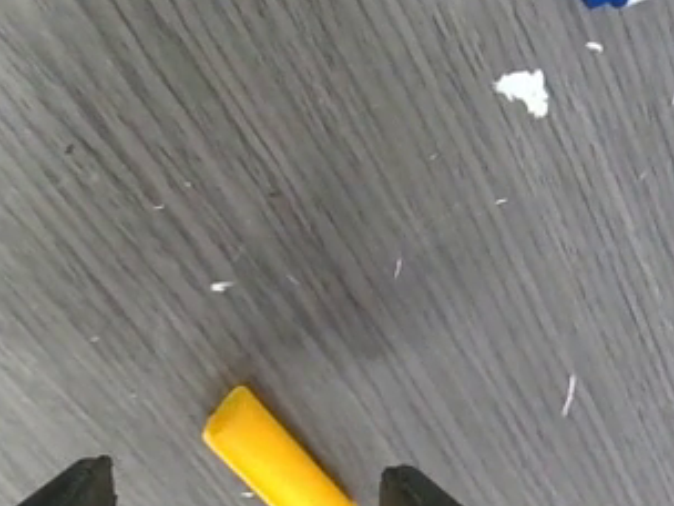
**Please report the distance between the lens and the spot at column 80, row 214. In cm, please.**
15.1 centimeters from the camera.

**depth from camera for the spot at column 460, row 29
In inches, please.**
That's 5.9 inches.

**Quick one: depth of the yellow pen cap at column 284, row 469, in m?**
Estimated at 0.171 meters.

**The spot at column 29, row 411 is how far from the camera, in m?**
0.165 meters.

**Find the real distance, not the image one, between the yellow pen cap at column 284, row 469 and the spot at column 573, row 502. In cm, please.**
Straight line: 7.0 centimeters.

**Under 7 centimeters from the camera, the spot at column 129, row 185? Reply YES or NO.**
NO

